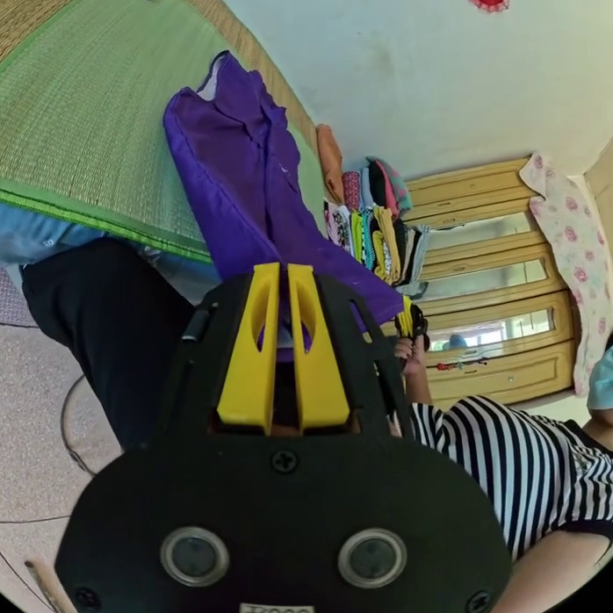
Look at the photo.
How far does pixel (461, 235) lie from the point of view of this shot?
Around 5.9 ft
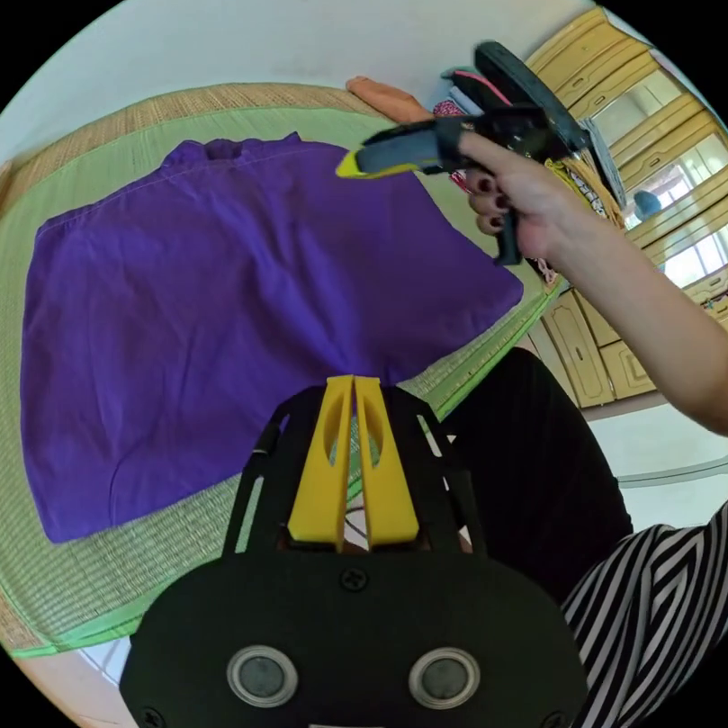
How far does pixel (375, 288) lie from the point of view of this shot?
Around 0.9 ft
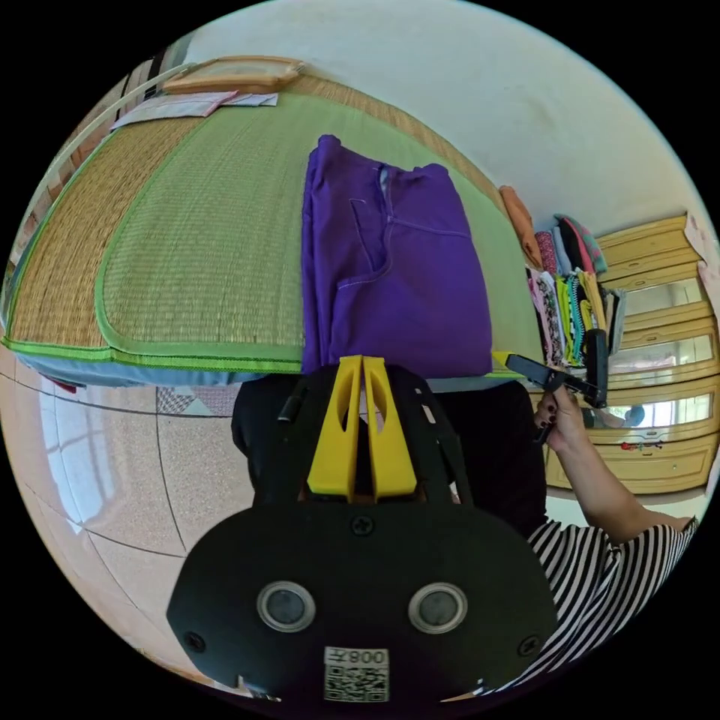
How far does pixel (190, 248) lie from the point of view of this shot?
Around 0.6 ft
